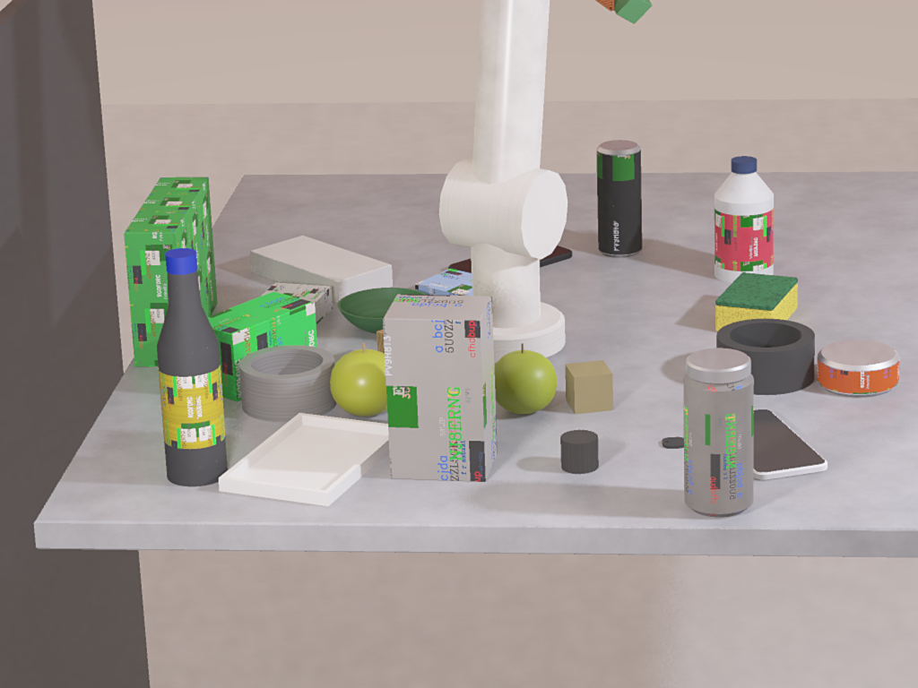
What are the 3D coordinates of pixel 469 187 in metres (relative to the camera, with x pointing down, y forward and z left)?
(-0.167, 2.926, -0.011)

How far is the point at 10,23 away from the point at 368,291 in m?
0.54

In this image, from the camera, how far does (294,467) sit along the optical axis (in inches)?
106.35

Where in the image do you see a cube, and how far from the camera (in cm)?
(589,387), 280.7 cm

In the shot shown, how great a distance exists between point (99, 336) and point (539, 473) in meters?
1.14

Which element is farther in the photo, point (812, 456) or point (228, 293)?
point (228, 293)

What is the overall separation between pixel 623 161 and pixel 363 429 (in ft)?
2.04

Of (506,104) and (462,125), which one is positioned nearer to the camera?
(506,104)

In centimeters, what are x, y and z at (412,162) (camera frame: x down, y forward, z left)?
(-46.3, 696.8, 11.8)

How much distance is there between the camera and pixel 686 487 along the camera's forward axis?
2567mm

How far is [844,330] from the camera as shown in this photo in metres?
3.02

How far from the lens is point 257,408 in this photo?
2.83m

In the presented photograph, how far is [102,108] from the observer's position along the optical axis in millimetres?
7570

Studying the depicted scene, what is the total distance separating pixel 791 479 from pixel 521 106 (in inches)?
20.80

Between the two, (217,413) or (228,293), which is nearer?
(217,413)

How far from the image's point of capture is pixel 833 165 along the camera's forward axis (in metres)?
6.81

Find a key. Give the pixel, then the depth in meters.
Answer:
[673,442], 2.725 meters

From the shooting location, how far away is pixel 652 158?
6.93 metres

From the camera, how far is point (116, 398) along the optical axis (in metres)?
2.90
